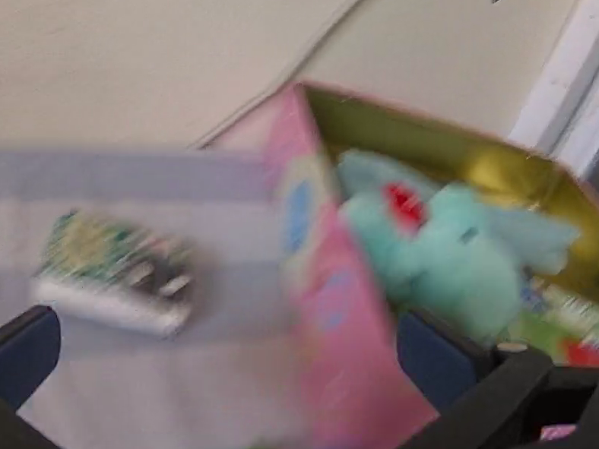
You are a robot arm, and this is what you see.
After a quarter turn counterclockwise, is the teal plush toy below or above the small patterned packet at <118, 273>?

Above

If the teal plush toy and the small patterned packet at <118, 273> traded places, would the teal plush toy then be on the left or right of the small patterned packet at <118, 273> in the photo?

Left

